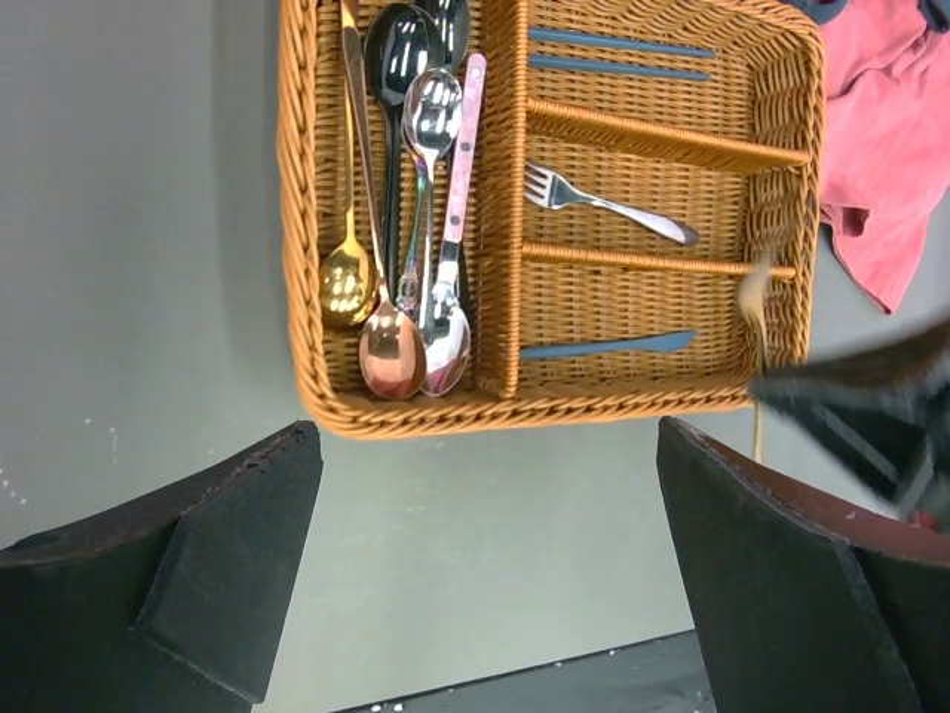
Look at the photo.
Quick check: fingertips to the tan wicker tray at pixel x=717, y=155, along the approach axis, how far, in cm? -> ~31.0 centimetres
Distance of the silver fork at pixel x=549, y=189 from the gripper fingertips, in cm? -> ~29.0 centimetres
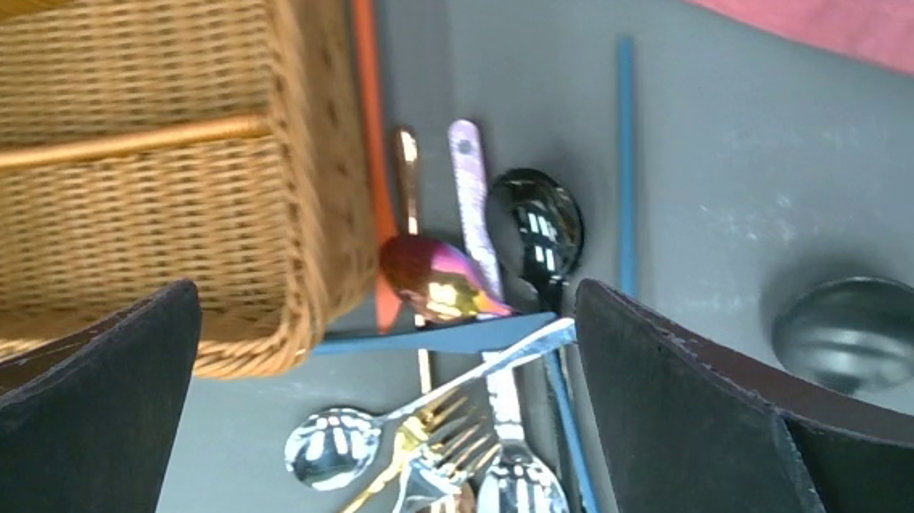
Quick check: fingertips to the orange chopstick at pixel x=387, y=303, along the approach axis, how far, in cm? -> ~7.6 centimetres
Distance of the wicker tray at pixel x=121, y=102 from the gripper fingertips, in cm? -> ~25.3 centimetres
